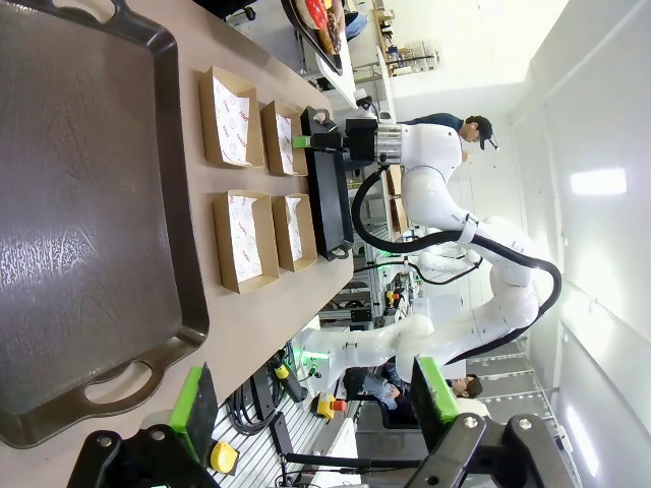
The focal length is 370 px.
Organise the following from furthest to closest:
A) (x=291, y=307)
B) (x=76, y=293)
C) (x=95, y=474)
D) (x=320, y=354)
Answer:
1. (x=320, y=354)
2. (x=291, y=307)
3. (x=76, y=293)
4. (x=95, y=474)

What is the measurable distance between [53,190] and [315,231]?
0.678 metres

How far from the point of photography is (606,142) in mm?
2120

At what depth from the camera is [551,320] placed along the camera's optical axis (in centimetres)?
369.9

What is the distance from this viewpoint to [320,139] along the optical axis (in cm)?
76.4

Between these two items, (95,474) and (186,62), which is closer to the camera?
(95,474)

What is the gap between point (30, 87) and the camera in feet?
0.721

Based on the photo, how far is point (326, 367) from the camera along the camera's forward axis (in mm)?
1080

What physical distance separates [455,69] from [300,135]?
3930 millimetres

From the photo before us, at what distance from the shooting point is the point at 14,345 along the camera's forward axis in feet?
0.662

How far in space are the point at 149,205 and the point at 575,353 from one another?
376.4cm

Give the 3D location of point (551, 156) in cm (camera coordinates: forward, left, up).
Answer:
(326.7, -237.6, 97.5)

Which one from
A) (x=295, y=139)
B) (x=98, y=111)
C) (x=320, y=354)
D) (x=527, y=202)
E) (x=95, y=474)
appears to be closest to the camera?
(x=95, y=474)

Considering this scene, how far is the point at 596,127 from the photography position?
2243 mm

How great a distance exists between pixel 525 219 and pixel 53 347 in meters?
4.891

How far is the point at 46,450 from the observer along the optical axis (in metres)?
0.204

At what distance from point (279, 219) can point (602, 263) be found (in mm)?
2880

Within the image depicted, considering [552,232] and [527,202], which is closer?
[552,232]

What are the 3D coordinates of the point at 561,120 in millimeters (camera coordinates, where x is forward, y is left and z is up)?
(2868, -2273, 1234)

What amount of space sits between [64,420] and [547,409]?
4678mm

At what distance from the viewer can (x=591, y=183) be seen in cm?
247.1

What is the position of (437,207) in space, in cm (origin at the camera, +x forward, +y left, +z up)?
(69.8, -22.2, 8.1)

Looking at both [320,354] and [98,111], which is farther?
[320,354]
